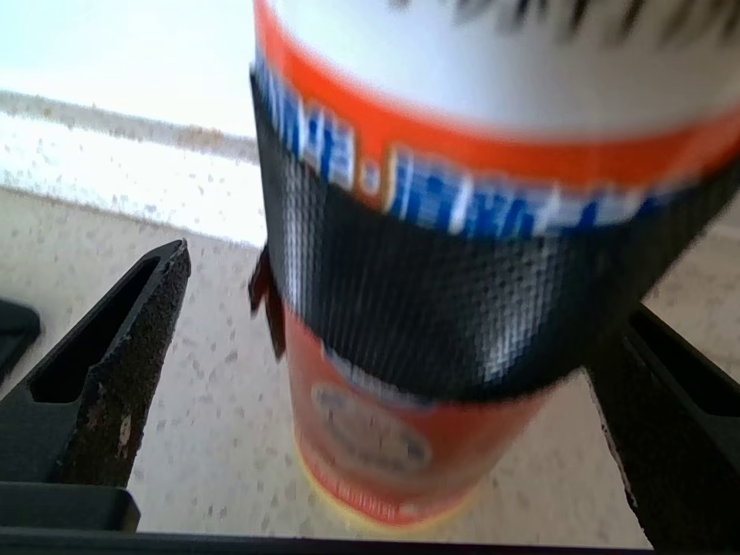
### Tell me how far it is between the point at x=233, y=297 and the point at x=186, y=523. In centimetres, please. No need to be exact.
That's roughly 8 centimetres.

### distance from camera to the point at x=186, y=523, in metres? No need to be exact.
It's 0.13 metres away.

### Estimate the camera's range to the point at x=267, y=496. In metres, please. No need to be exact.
Its depth is about 0.13 metres.

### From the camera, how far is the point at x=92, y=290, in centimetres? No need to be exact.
17 centimetres, roughly.

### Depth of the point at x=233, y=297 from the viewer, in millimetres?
The depth is 174 millimetres.

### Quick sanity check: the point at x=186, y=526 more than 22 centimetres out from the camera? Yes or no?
No.

